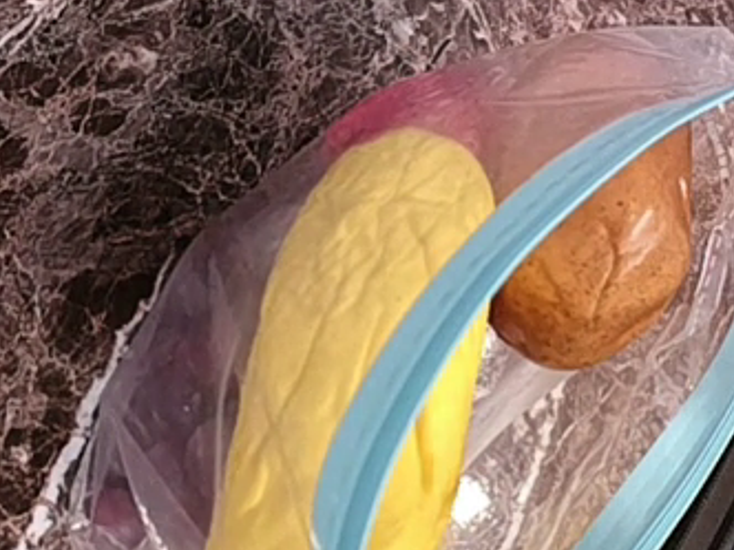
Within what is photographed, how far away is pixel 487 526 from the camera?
0.945ft

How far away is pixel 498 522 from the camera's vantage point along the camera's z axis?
0.952 feet

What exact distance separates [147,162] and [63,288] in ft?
0.173

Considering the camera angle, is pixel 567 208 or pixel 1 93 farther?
pixel 1 93

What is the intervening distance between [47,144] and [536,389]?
211 mm

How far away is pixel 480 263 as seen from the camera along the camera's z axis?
4.25 inches

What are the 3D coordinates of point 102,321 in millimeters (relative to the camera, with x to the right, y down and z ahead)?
(-86, 16, 238)

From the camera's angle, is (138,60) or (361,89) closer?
(138,60)

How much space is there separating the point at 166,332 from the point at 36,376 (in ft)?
0.151

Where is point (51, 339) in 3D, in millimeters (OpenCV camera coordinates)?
(-102, 21, 230)

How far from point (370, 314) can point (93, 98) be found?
15.6 centimetres

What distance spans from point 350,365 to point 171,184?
0.139 meters

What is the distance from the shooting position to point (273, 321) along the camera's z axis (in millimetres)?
152

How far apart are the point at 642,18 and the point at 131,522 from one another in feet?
1.136

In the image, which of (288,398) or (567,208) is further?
(288,398)

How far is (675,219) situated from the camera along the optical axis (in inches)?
6.66

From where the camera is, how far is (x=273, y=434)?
141 millimetres

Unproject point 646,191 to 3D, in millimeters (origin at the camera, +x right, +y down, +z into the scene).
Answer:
(63, -19, 163)

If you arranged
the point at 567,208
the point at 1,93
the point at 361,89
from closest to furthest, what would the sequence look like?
the point at 567,208 → the point at 1,93 → the point at 361,89

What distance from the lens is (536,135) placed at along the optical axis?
0.169 metres

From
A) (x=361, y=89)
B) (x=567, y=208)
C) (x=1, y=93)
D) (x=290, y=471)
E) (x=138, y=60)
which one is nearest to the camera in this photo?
(x=567, y=208)

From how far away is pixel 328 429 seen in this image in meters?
0.138

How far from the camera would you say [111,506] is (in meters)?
0.230
